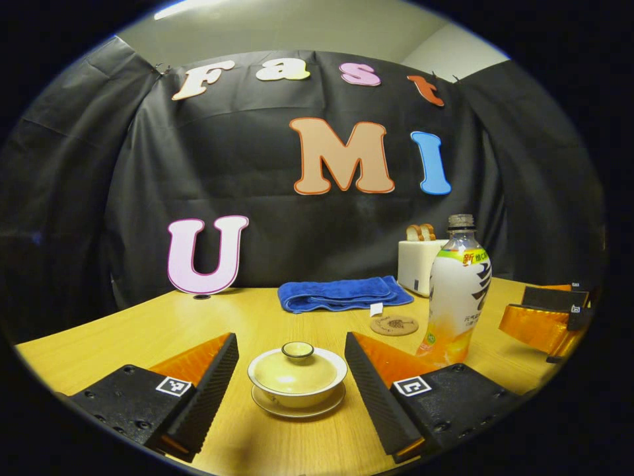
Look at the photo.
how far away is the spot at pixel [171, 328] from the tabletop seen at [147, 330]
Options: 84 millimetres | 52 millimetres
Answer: 52 millimetres
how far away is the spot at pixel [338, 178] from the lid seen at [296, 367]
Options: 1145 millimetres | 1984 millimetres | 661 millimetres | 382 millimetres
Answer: 661 millimetres
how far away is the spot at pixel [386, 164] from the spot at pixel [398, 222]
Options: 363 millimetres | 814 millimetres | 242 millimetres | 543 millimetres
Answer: 242 millimetres
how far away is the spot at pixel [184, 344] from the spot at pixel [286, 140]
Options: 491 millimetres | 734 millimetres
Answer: 734 millimetres
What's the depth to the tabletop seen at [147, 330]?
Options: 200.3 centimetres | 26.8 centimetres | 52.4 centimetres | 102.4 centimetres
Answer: 26.8 centimetres
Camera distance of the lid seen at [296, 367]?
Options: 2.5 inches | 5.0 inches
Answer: 5.0 inches
